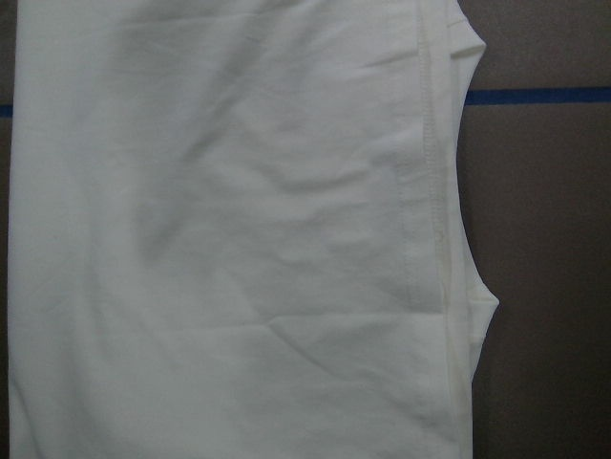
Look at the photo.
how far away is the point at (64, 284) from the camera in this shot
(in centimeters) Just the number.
32.0

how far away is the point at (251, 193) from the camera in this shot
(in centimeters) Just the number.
29.8

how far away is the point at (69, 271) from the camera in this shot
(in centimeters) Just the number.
32.1

